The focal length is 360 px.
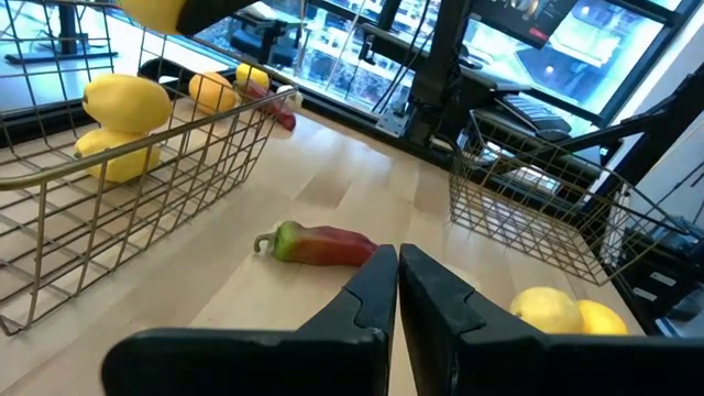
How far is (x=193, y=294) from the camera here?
0.862 feet

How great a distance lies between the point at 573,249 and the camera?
58.1 cm

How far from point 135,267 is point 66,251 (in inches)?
1.86

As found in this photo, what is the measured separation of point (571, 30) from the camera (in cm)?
274.1

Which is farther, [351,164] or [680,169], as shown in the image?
[680,169]

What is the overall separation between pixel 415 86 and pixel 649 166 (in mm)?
415

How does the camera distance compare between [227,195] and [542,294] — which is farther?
[227,195]

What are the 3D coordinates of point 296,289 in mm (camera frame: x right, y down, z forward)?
(-50, 75, 303)

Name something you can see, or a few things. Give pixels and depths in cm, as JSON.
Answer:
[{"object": "green stem", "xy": [261, 240], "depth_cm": 32.5}]

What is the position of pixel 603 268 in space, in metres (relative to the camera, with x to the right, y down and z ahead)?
(0.395, 0.106, 0.562)

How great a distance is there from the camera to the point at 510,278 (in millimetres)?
440

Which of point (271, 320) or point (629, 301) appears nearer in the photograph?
point (271, 320)

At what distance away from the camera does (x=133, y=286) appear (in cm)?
25.1

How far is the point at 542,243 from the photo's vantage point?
562 millimetres

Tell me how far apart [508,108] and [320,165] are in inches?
28.78

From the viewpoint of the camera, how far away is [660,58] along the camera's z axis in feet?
7.995

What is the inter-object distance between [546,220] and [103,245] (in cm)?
66.5

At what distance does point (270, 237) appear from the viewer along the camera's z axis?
0.325 metres
